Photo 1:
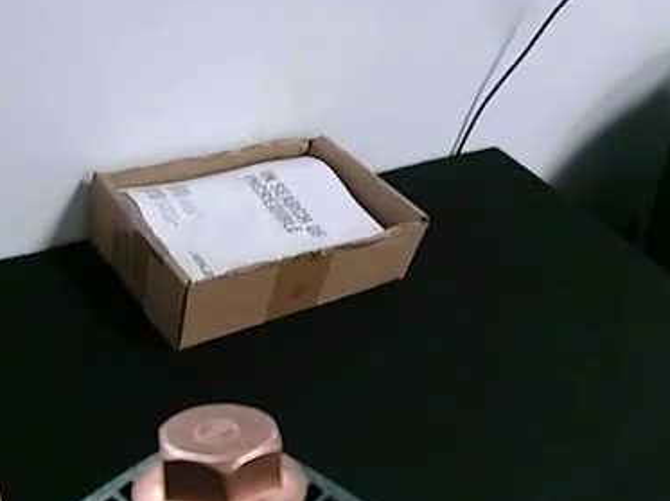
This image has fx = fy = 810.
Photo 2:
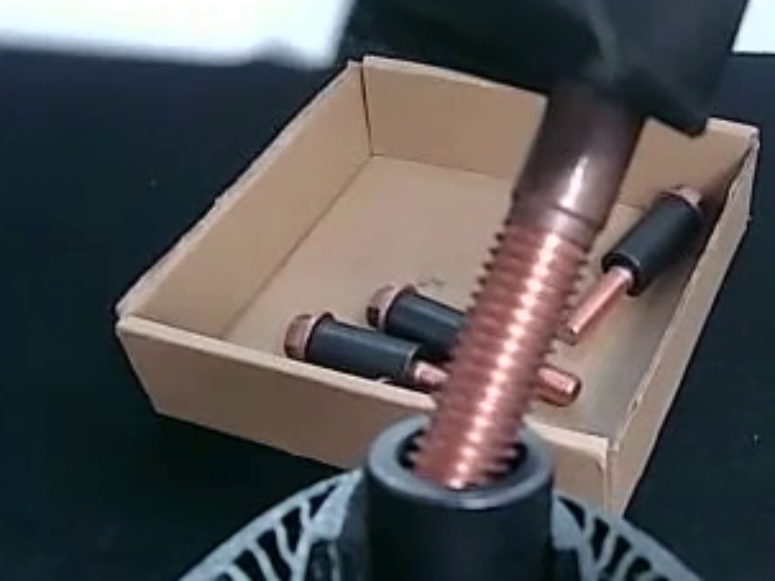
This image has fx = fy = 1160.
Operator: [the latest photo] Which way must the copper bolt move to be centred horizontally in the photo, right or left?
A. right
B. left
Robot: B
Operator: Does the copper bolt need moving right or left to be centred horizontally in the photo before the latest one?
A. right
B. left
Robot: A
